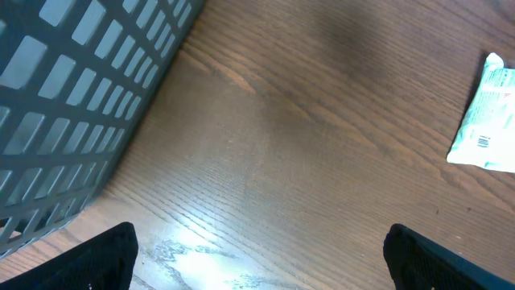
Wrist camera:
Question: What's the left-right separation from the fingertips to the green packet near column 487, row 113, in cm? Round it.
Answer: Maybe 27 cm to the right.

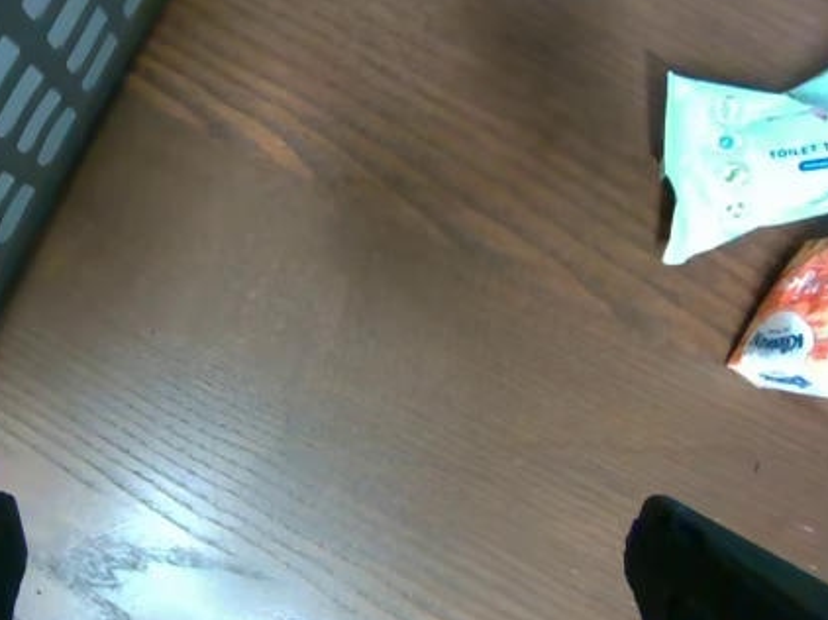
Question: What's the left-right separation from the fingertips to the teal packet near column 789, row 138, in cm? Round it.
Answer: Maybe 20 cm to the right.

